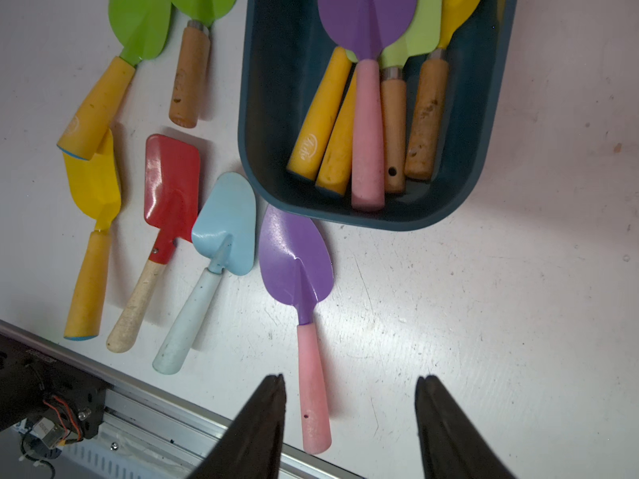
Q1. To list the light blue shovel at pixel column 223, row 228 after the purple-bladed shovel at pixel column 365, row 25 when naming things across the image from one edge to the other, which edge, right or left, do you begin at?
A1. right

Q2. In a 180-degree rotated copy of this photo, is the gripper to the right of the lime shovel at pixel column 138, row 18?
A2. no

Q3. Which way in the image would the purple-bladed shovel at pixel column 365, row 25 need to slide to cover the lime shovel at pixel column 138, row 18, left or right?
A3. left

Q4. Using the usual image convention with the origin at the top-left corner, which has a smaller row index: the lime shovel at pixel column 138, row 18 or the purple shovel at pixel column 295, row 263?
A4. the lime shovel

